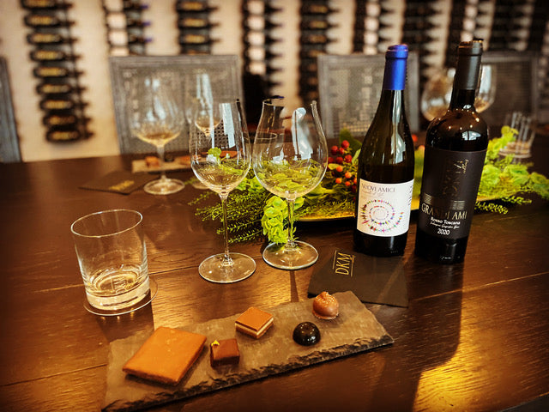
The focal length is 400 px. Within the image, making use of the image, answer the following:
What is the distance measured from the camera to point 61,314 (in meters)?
0.61

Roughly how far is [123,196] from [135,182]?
0.33 ft

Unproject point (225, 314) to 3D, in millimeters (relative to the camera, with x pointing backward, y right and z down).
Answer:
(-603, -73, 162)

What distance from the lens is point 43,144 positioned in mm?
3746

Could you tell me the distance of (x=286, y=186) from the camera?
719 mm

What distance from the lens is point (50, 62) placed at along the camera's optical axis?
354cm

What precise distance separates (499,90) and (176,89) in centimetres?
177

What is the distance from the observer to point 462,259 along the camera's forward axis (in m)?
0.75

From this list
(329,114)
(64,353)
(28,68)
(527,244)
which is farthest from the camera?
(28,68)

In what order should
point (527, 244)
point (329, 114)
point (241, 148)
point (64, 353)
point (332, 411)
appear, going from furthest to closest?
point (329, 114), point (527, 244), point (241, 148), point (64, 353), point (332, 411)

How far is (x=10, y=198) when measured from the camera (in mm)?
1076

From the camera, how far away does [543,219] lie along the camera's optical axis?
36.6 inches

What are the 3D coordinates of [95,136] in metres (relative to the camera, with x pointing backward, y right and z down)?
(-3.87, -1.71, -0.66)

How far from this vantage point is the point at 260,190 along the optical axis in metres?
0.90

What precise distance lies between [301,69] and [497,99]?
2.31 meters

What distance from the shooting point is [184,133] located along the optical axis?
73.2 inches

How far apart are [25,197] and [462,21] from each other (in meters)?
4.85

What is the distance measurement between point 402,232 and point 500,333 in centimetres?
23

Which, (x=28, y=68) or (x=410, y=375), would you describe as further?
(x=28, y=68)

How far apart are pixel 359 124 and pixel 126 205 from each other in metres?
1.29

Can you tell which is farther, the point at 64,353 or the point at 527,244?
the point at 527,244

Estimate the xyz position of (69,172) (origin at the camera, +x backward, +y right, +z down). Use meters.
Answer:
(-1.29, -0.66, -0.11)
